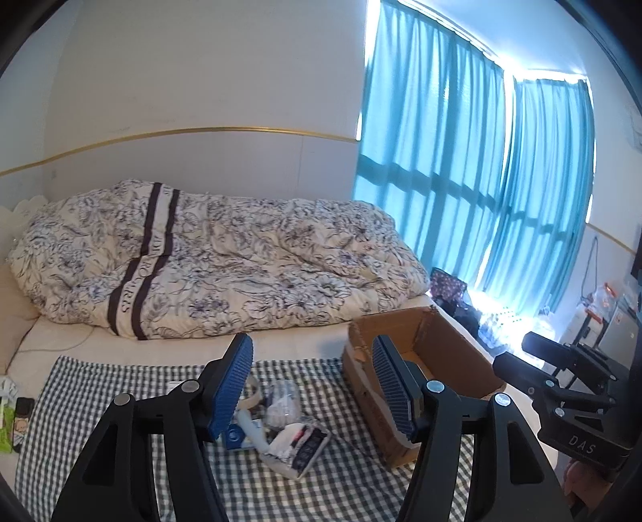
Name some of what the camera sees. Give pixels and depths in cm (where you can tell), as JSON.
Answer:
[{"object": "tape roll", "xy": [254, 397], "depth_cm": 43.4}, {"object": "clear plastic bag", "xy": [283, 400]}, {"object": "flowered duvet", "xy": [225, 262], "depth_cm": 81.6}, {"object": "checked cloth", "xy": [120, 382], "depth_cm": 40.5}, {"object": "flat dark-patterned pack", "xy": [307, 446], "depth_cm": 35.1}, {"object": "open cardboard box", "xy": [454, 349], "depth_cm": 46.1}]

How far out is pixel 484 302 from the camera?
1914 millimetres

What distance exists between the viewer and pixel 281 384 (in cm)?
42.9

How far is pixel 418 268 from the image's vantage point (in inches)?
32.34

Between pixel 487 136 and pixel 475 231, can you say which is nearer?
pixel 487 136

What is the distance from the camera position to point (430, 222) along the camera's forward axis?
174.6 cm

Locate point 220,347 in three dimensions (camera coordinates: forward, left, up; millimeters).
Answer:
(583, 232, -182)

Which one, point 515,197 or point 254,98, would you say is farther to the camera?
point 515,197

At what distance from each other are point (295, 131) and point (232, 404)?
4.412 ft

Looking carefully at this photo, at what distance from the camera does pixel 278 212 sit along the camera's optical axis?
3.088 feet

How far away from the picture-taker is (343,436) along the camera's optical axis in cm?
39.6

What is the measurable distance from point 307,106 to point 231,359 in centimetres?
138.0

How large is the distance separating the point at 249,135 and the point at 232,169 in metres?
0.199

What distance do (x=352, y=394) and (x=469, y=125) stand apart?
6.754 feet

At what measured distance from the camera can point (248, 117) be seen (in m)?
1.062

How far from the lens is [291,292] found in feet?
2.284

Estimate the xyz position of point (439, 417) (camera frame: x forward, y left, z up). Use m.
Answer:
(0.063, -0.042, -0.046)

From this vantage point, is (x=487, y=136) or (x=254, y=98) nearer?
(x=254, y=98)
